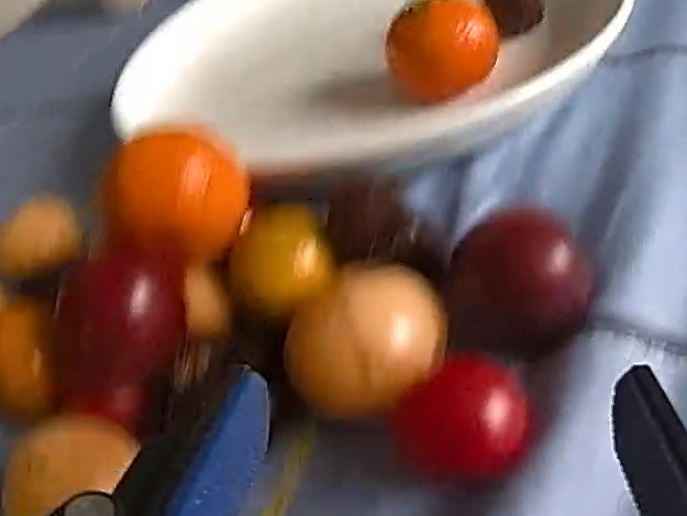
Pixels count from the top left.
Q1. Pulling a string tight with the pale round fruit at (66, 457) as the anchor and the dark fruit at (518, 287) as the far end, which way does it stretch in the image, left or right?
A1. right

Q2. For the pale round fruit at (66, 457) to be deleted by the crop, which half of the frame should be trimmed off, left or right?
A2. left

